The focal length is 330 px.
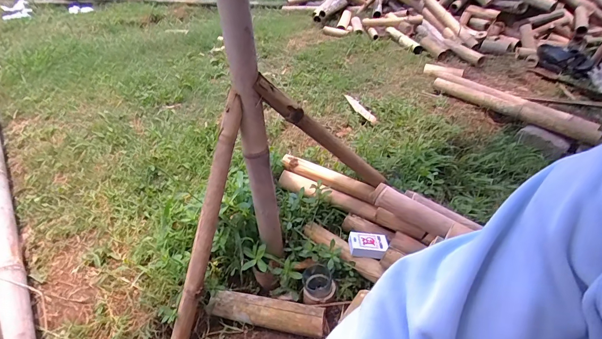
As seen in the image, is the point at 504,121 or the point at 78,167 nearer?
the point at 78,167

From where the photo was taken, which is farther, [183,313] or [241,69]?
[183,313]

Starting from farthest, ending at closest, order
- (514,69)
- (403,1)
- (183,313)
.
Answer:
(403,1)
(514,69)
(183,313)

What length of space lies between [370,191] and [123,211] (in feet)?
2.409

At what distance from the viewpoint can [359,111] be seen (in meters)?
1.433

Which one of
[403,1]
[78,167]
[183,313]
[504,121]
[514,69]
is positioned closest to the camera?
[183,313]

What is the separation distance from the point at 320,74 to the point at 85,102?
1143 millimetres

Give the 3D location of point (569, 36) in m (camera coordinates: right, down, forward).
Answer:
(1.368, -0.677, 1.701)

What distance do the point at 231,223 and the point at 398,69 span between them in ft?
4.160

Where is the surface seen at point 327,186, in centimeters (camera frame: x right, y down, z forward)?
(8.3, 5.2, 103.2)

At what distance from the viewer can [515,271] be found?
9.34 inches

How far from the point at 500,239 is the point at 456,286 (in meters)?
0.049

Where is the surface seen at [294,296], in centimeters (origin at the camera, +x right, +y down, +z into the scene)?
(-1.7, 31.5, 83.2)

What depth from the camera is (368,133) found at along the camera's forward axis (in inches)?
51.06

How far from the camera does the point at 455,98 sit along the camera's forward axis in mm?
1450

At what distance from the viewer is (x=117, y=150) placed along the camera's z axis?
1.239 meters

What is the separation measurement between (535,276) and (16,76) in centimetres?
233.8

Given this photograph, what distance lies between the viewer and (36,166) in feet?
3.893

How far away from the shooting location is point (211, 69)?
1.847m

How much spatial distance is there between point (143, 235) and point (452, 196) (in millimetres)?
939

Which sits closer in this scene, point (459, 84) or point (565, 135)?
point (565, 135)

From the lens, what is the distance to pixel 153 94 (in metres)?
1.589

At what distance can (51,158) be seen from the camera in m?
1.208
